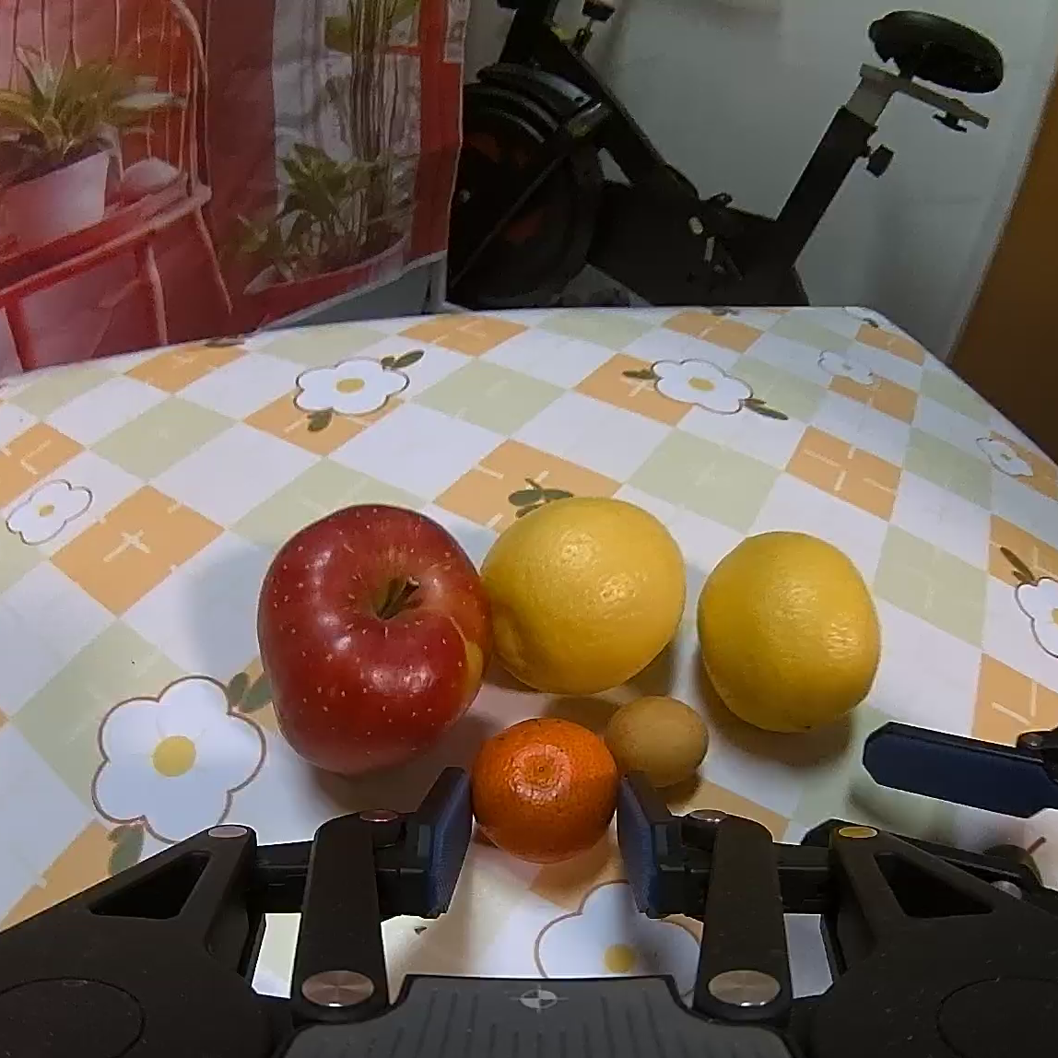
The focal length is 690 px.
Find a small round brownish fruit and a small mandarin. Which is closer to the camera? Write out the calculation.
Small round brownish fruit: pixel (658, 743), depth ≈ 17.5 cm
Small mandarin: pixel (546, 789), depth ≈ 14.7 cm
Depths: 14.7 < 17.5
Closer to the camera: small mandarin
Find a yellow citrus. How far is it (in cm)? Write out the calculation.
Position in the image: (584, 595)
Edges: (569, 496), (605, 691)
Size in pixels = sqrt((605 - 569)^2 + (691 - 496)^2) = 198 px
Physical size ≈ 5.4 cm
Distance from the camera = focal length * physical size / size in pixels = 690 * 5.4 / 198 = 18.8 cm
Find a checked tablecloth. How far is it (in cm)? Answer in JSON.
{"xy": [94, 517], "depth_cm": 23.6}
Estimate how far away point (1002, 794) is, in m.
0.152
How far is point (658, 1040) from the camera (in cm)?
5.1
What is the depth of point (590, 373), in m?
0.334
